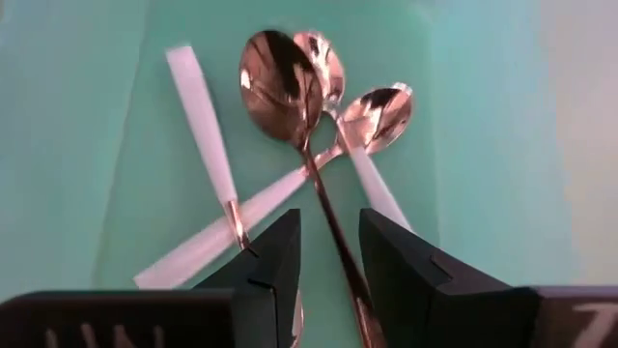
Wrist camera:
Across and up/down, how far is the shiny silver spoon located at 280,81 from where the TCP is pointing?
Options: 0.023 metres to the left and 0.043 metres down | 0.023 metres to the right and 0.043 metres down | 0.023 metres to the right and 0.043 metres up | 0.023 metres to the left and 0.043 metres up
0.023 metres to the left and 0.043 metres up

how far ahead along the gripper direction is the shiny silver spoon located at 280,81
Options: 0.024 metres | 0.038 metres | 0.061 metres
0.061 metres

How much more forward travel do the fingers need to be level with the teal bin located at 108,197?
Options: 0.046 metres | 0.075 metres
0.046 metres

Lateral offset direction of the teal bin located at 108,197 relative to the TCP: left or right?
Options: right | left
left

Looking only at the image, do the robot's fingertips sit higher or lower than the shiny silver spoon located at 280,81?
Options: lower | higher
lower

